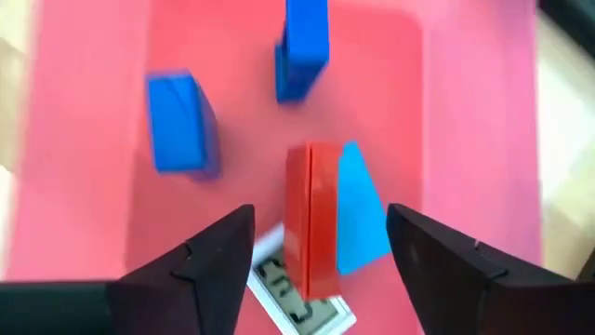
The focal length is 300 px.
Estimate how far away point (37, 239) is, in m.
0.152
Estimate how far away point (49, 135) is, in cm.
15.6
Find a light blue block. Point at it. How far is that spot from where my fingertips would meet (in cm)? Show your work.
Where the fingertips would meet: pixel (325, 217), depth ~ 10.9 cm
Light blue block: pixel (361, 216), depth ~ 15.6 cm
Ahead = object depth - fingertip depth = 15.6 - 10.9 = 4.7 cm
Right of the fingertips ~ 2.3 cm
Down from the fingertips ~ 0.8 cm
Distance = sqrt(ahead**2 + right**2 + down**2) = sqrt(4.7**2 + 2.3**2 + 0.8**2) = 5.3 cm
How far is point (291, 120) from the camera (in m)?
0.176
